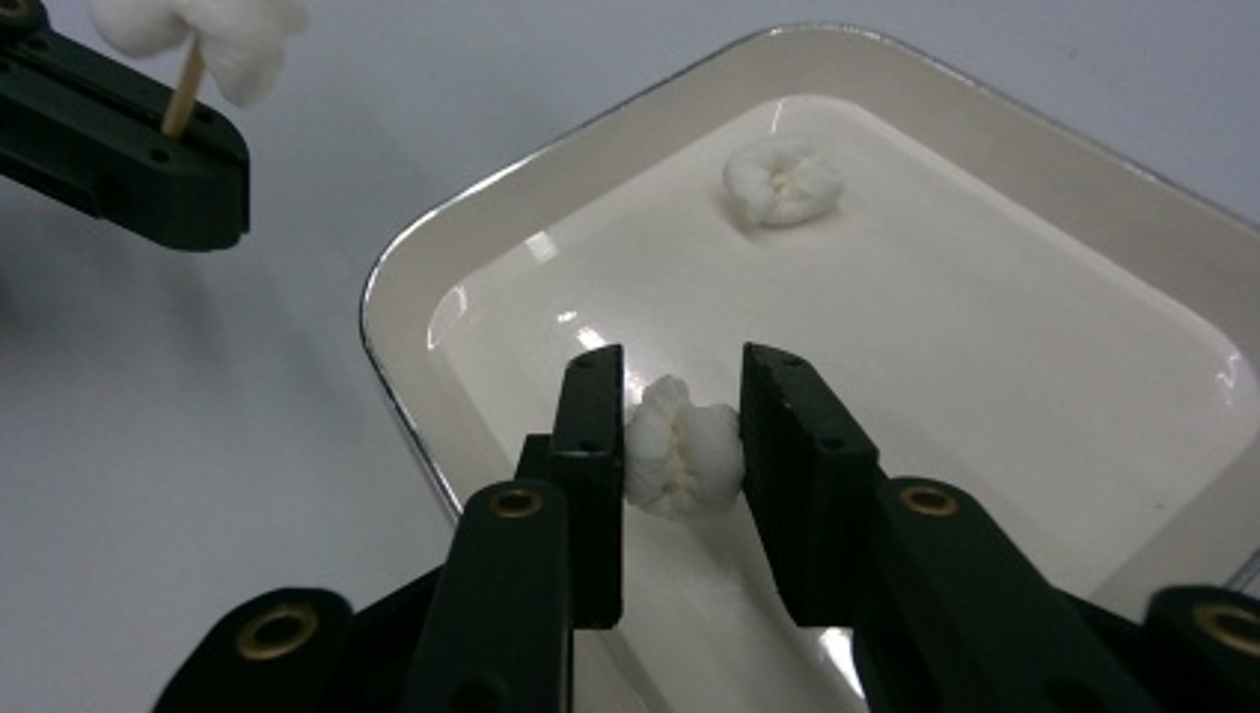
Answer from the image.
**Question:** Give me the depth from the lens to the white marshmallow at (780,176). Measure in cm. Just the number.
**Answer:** 14.9

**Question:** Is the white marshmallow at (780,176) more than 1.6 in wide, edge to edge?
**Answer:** no

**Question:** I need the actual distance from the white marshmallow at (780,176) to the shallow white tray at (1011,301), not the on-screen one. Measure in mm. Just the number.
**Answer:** 57

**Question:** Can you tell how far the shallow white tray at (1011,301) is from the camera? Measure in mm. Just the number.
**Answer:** 137

